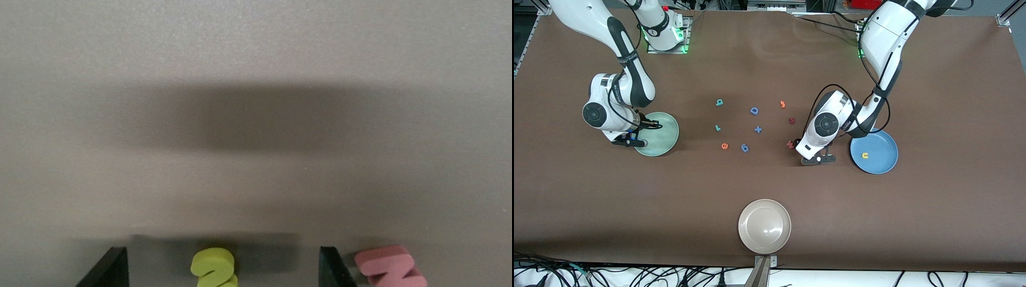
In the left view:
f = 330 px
the dark red letter at pixel x=392, y=274 distance from viewpoint (centimetres) = 16
left-right and up-down from the gripper axis to the dark red letter at pixel x=392, y=274 (centimetres; positive means right and up) = [8, -1]
